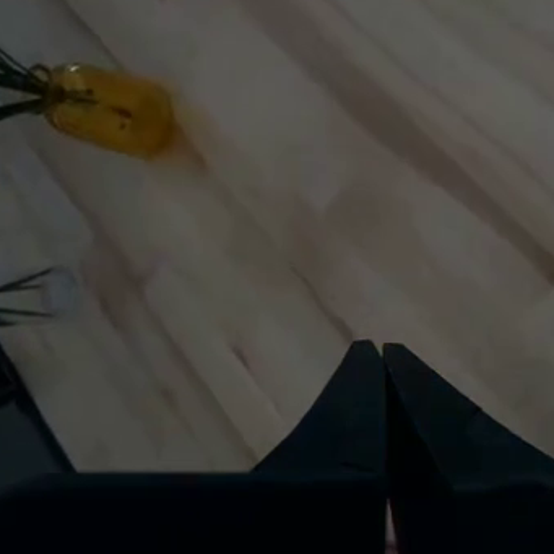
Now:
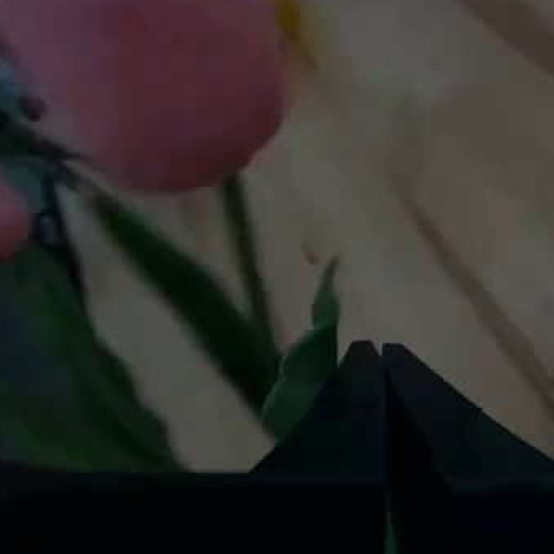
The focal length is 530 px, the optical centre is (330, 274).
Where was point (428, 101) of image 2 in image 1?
[319, 202]
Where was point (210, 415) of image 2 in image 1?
hidden
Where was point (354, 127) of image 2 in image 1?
[255, 228]
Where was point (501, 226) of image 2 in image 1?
[405, 325]
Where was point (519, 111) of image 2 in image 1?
[404, 213]
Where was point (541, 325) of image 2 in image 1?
hidden
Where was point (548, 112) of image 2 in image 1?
[430, 215]
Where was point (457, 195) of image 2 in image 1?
[362, 297]
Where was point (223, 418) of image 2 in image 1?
hidden
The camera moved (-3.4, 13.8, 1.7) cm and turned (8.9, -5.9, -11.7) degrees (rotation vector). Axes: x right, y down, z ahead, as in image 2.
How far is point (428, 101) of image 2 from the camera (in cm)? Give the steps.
In image 1: (319, 202)
Lens distortion: small
Corrected for the turn = (319, 202) rotated by (-8.9, 5.9, 11.7) degrees = (380, 289)
Shift in y = 289 - 101 = 188 px
Pixels from centre = 289 - 274 = 15 px
Depth = (focal length * move down - pixels from centre * move ahead) / shift = (530 * 13.8 - 15 * 1.7) / 188 = (7314 - 25.5) / 188 = 7288.5 / 188 = 38.8 cm
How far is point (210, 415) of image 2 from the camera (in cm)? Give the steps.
In image 1: hidden, so can't triangulate
Depth ~ 43.5 cm
